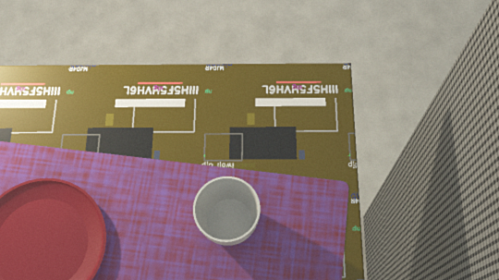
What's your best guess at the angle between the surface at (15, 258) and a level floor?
~0 deg

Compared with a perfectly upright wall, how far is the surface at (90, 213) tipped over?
~68 deg

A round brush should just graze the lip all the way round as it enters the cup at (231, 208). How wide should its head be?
~68 mm

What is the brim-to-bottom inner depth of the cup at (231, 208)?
~56 mm

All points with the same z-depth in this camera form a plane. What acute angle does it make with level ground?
~21 deg

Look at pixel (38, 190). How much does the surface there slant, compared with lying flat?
~21 deg

